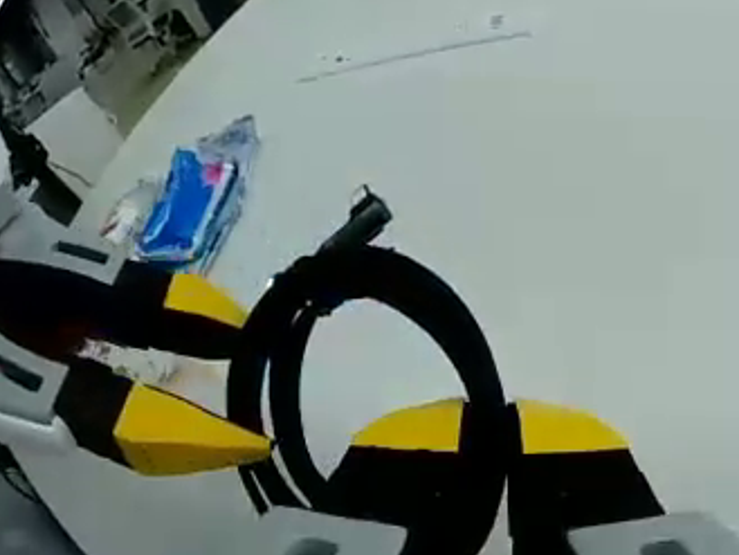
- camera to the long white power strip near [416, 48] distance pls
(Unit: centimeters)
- approx. 46 cm
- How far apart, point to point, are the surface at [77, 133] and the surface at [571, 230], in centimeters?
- approx. 229 cm
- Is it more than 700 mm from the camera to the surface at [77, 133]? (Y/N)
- Y
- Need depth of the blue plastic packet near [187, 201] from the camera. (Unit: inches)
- approx. 18 in
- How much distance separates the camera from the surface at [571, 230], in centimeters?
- approx. 26 cm
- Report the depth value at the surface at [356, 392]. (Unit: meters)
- approx. 0.28 m
